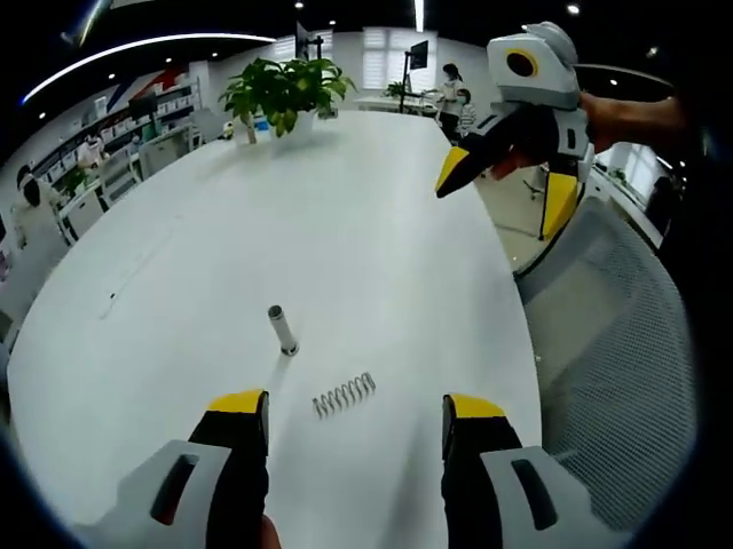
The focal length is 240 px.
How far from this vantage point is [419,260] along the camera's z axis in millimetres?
299

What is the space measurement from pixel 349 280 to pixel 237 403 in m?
0.198

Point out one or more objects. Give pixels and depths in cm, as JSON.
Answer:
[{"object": "spring", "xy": [344, 394], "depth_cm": 18.3}, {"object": "metal pin", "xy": [282, 329], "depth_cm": 18.0}]

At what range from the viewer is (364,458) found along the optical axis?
0.147 metres

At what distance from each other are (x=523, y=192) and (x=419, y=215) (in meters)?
3.181

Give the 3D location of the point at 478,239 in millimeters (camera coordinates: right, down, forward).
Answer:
(181, -70, 339)

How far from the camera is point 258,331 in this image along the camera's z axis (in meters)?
0.221

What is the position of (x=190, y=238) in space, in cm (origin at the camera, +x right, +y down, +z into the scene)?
(-28.6, -7.9, 33.0)

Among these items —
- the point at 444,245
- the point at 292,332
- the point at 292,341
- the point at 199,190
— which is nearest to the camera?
the point at 292,341

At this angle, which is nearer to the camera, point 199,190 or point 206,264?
point 206,264

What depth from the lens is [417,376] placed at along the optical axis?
195 millimetres

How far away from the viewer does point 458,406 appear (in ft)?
0.286

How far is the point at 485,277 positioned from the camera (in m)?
0.283

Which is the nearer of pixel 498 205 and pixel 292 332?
pixel 292 332

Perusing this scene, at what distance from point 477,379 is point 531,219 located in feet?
8.612

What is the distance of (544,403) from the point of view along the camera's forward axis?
181mm

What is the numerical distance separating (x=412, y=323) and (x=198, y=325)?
228 millimetres

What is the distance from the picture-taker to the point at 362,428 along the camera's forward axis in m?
0.164
